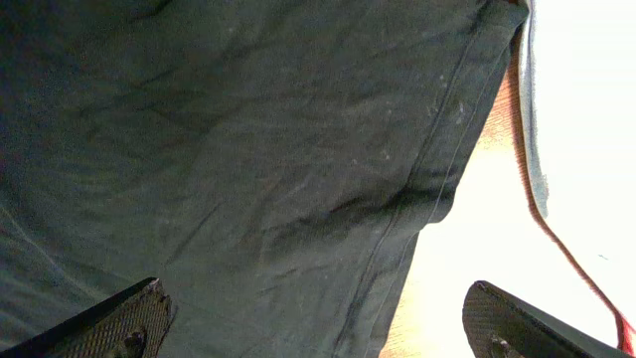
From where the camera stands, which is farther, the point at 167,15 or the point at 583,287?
the point at 583,287

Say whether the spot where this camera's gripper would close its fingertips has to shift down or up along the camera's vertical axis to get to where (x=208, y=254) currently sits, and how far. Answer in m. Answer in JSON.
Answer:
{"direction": "down", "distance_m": 0.023}

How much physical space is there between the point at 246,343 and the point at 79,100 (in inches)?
8.70

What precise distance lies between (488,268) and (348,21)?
0.209 metres

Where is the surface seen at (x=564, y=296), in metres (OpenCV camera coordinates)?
(0.196, 0.093, 0.250)

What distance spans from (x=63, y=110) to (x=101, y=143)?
0.114 ft

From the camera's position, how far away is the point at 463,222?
0.241 m

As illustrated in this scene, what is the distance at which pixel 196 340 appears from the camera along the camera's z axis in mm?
257

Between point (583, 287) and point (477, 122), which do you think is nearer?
point (477, 122)

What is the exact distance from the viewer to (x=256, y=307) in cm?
25.1

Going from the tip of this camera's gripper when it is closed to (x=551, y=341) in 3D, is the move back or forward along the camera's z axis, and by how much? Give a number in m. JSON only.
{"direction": "back", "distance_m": 0.033}

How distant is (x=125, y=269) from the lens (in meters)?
0.247

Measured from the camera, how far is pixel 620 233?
234 millimetres

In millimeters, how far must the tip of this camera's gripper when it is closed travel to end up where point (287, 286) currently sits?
162

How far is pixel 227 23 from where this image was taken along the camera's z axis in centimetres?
21.8

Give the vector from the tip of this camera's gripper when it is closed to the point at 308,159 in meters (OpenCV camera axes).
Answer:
(-0.005, -0.048, 0.138)

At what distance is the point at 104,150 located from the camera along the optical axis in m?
0.234

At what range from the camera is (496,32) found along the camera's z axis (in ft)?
0.713

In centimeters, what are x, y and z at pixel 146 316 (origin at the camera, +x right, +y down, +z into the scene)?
(-4.4, 3.6, 8.4)

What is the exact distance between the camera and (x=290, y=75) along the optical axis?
22.3 cm

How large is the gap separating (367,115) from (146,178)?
0.167 m

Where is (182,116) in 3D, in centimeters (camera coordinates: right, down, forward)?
(-9.5, -4.3, 22.9)

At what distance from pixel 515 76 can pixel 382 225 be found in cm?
14.0

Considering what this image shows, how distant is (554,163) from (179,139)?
26.6cm

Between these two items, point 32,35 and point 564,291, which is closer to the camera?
point 32,35
